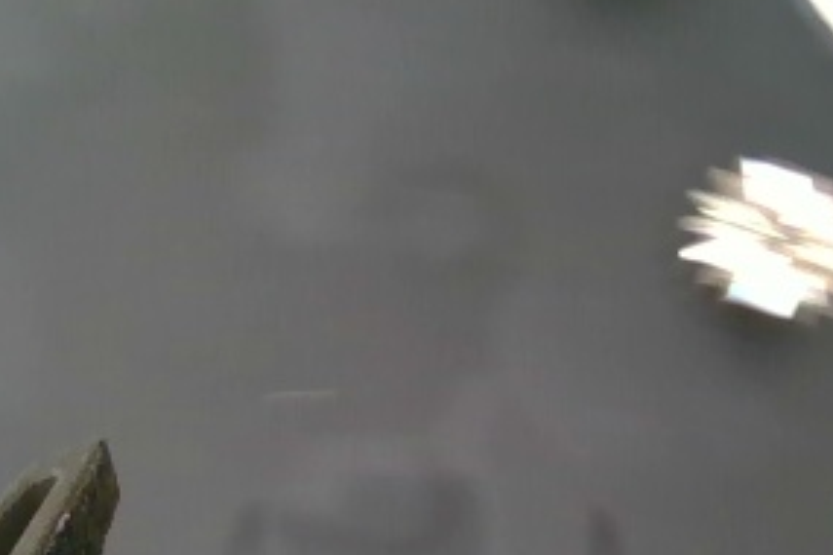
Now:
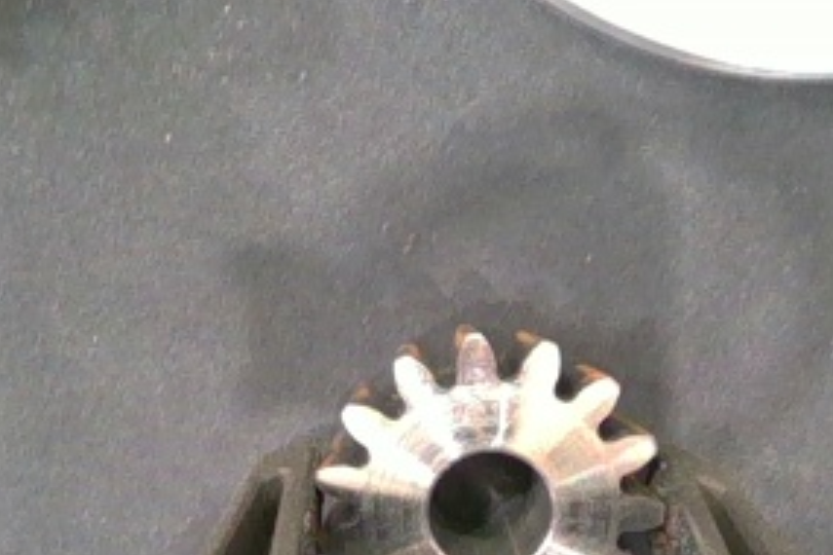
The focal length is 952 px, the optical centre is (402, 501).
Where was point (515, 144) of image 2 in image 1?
[811, 109]
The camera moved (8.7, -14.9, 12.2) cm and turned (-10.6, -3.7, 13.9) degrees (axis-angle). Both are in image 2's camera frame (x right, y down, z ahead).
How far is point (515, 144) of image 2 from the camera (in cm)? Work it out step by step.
Same point in image 1: (811, 109)
Lens distortion: small
Corrected for the turn = (811, 109) rotated by (10.6, 3.7, -13.9) degrees = (791, -244)
Parallax in y = -244 − 144 = -388 px
Pixels from centre = -244 − 501 = -745 px
Depth = (focal length × move down − pixels from centre × move ahead) ÷ parallax = (952 × (-14.9) − (-745) × 12.2) ÷ (-388) = (-14184.8 − (-9089)) ÷ (-388) = -5095.8 ÷ (-388) = 13.1 cm
